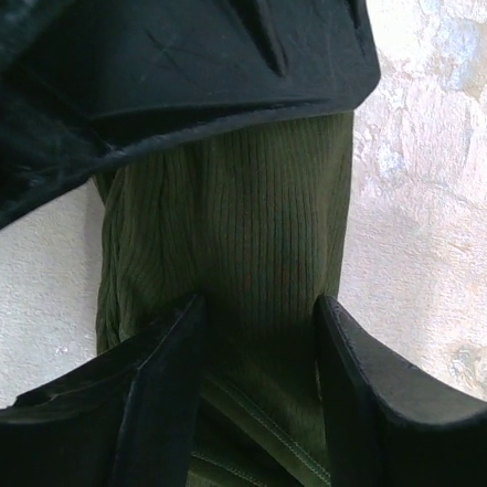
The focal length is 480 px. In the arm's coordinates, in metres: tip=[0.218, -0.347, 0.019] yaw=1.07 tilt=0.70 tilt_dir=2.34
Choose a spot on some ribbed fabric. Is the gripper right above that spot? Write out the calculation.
Ribbed fabric: at (224, 226)
Spot straight below the gripper: (261, 303)
Offset right in the image ≈ -0.012 m
Offset up in the image ≈ 0.026 m
Image right, in the arm's axes = (cos(yaw), sin(yaw)) = (cos(1.07), sin(1.07)) = (0.480, 0.877)
Image up, in the arm's axes = (-sin(yaw), cos(yaw)) = (-0.877, 0.480)
Move = offset right * image right + offset up * image up = -0.012 * (0.480, 0.877) + 0.026 * (-0.877, 0.480) = (-0.029, 0.002) m
New position = tip + move = (0.218, -0.347) + (-0.029, 0.002) = (0.189, -0.345) m
Distance to move = sqrt((-0.029)^2 + 0.002^2) = 0.029 m
Lined up (within 0.02 m)? 0.029 >= 0.02, so no
